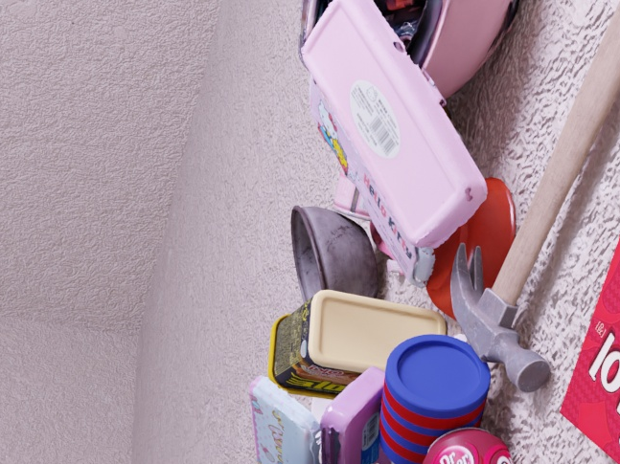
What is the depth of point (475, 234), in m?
0.697
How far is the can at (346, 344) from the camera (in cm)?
77.0
